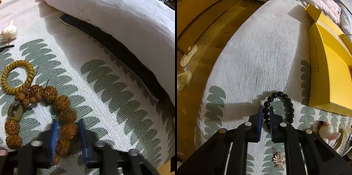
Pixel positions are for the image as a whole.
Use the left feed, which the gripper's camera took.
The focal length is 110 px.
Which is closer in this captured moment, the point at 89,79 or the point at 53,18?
the point at 89,79

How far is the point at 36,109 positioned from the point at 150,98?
0.17 metres

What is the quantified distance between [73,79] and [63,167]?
0.12m

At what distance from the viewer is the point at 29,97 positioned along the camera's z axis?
0.400ft

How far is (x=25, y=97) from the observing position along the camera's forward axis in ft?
0.40

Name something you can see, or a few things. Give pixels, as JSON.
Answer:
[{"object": "brown knobbly seed-bead bracelet", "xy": [62, 108]}]

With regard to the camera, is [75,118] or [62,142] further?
[75,118]

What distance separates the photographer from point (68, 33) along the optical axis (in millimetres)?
209

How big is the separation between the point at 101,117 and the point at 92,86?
0.146 ft

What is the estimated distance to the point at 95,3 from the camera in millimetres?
123

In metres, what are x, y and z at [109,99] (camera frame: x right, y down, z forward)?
(0.029, 0.015, 0.148)

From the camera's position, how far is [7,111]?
0.12 metres

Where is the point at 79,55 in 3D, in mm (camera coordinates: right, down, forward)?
(-12, -53, 181)

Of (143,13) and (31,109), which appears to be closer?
(143,13)

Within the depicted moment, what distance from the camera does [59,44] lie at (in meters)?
0.19

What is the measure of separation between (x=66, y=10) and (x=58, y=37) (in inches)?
2.51

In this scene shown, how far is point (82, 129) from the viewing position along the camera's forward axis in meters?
0.10

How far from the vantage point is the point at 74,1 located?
0.15 metres
